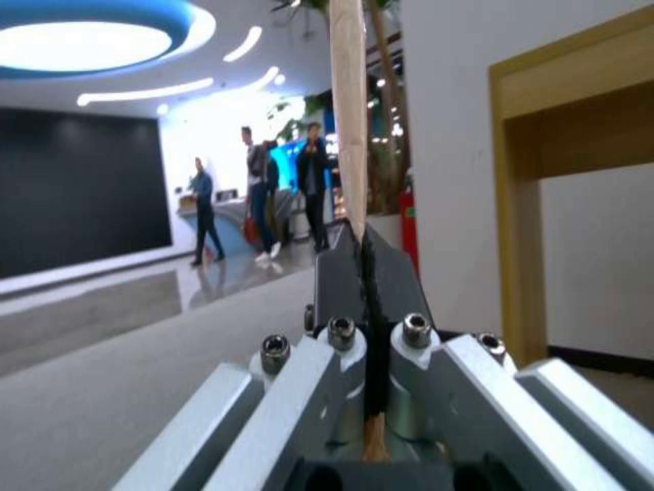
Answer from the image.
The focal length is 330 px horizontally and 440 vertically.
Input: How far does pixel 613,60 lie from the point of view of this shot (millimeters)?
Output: 665 mm
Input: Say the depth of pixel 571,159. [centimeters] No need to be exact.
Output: 102 cm
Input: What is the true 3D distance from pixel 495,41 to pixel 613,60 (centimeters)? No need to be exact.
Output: 87 cm
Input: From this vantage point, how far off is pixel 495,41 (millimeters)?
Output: 1431 mm
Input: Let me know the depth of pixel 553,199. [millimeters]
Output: 1366 mm
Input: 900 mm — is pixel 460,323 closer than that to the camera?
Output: No
